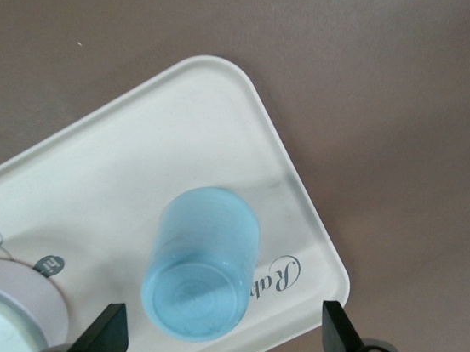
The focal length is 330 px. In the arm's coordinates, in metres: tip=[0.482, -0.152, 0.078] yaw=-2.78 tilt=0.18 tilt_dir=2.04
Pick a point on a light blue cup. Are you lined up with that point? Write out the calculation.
Light blue cup: at (199, 266)
Going straight down, the gripper lands at: (226, 308)
Offset right in the image ≈ -0.011 m
Offset up in the image ≈ 0.027 m
Image right, in the arm's axes = (cos(yaw), sin(yaw)) = (cos(-2.78), sin(-2.78)) = (-0.935, -0.354)
Image up, in the arm's axes = (-sin(yaw), cos(yaw)) = (0.354, -0.935)
Move = offset right · image right + offset up · image up = -0.011 · (-0.935, -0.354) + 0.027 · (0.354, -0.935) = (0.020, -0.021) m
Target = tip + move = (0.482, -0.152) + (0.020, -0.021) = (0.502, -0.173) m
Length of the move = √(0.020² + (-0.021)²) = 0.029 m
Lined up (within 0.02 m)? 0.029 ≥ 0.02, so no
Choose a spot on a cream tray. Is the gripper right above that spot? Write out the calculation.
Cream tray: at (186, 130)
Going straight down, the gripper lands at: (226, 308)
Offset right in the image ≈ -0.028 m
Offset up in the image ≈ 0.080 m
Image right, in the arm's axes = (cos(yaw), sin(yaw)) = (cos(-2.78), sin(-2.78)) = (-0.935, -0.354)
Image up, in the arm's axes = (-sin(yaw), cos(yaw)) = (0.354, -0.935)
Move = offset right · image right + offset up · image up = -0.028 · (-0.935, -0.354) + 0.080 · (0.354, -0.935) = (0.054, -0.065) m
Target = tip + move = (0.482, -0.152) + (0.054, -0.065) = (0.536, -0.217) m
Length of the move = √(0.054² + (-0.065)²) = 0.085 m
Lined up (within 0.02 m)? 0.085 ≥ 0.02, so no
